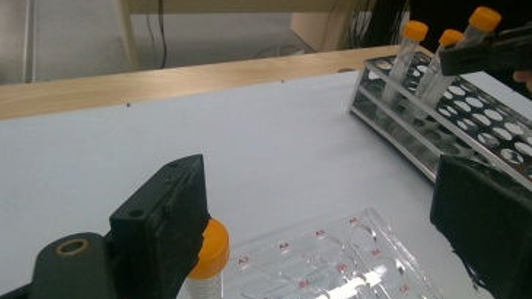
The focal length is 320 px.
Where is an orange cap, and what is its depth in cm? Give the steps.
Position in the image: (214, 248)
Edges: (205, 277), (222, 226)
Size in the image = √((222 - 205)² + (277 - 226)²) = 54 px
Actual size ≈ 1.9 cm
Distance = focal length × actual size / size in the image = 320 × 1.9 / 54 = 11.3 cm
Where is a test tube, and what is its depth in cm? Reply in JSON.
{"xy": [204, 280], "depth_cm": 11.6}
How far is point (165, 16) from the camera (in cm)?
220.6
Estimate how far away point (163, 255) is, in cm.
6.8
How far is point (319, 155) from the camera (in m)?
0.344
